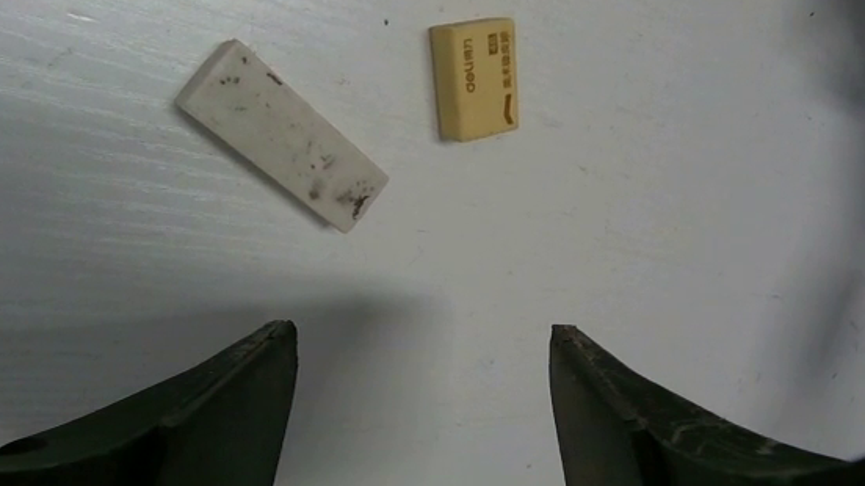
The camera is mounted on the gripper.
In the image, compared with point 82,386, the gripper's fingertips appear higher.
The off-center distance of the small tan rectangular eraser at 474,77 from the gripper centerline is 1.4cm to the right.
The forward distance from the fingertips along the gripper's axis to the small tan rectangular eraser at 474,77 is 7.1cm.
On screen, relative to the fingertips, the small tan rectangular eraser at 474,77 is higher.
